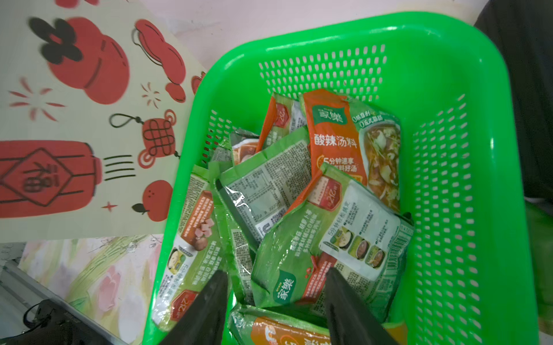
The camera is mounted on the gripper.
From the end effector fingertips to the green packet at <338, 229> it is 8.3cm.
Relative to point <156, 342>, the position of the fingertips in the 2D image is higher.
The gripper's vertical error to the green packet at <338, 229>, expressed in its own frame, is 2.5cm down.
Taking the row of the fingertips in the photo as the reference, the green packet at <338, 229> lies above it.
